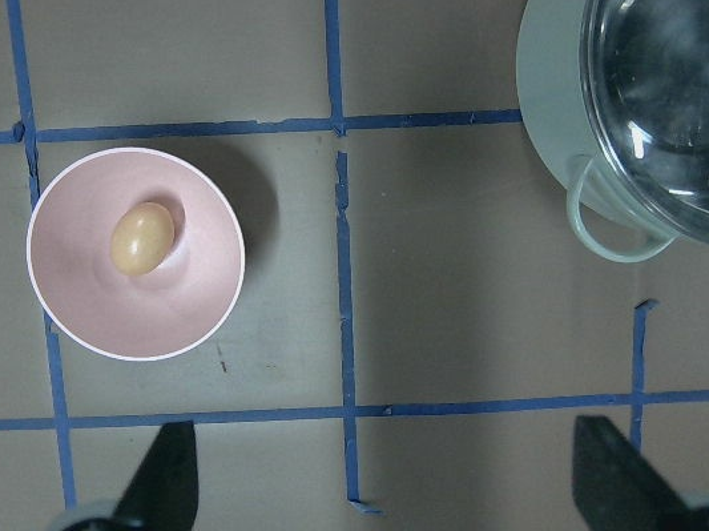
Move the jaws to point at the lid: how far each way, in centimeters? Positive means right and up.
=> 21.7, 13.6
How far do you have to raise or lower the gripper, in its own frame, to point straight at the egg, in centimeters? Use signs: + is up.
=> 1.0
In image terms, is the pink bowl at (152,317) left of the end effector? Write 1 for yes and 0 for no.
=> 1
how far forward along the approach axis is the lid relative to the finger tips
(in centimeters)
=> 28.4
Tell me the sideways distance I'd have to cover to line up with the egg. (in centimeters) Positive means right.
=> -15.1
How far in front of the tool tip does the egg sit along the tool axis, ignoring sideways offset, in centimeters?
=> 28.9
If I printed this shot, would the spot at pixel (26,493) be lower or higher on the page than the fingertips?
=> lower
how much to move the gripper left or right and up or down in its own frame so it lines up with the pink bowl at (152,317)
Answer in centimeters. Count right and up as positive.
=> -15.1, -5.6
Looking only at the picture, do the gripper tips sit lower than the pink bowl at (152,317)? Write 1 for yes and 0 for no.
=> 1
